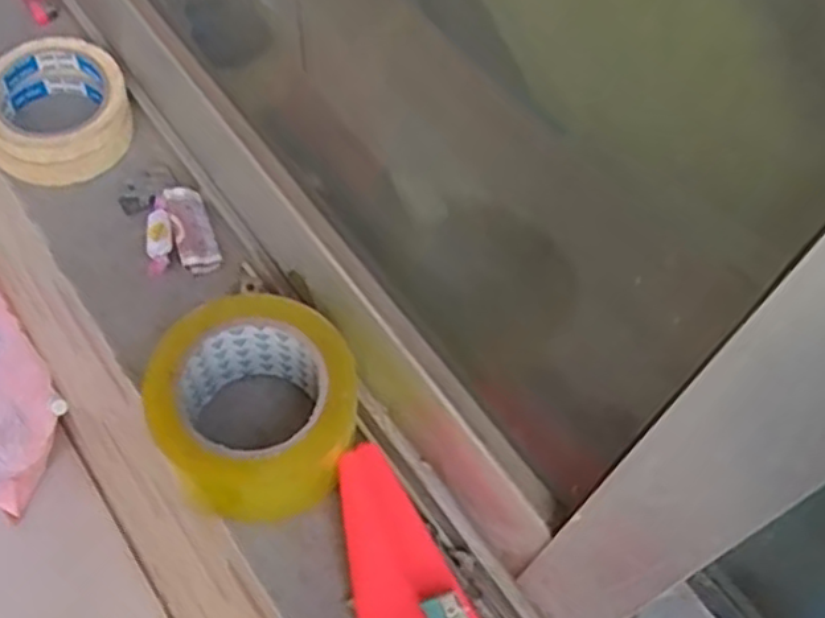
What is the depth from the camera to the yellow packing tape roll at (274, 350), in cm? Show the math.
Opposite edges: (249, 292), (249, 522)
Real size across the line of sight ≈ 12.5 cm
Size in the image = 522 − 292 = 230 px
Focal length ≈ 840 px
Depth = focal length × real size ÷ size in the image = 840 × 12.5 ÷ 230 = 45.7 cm
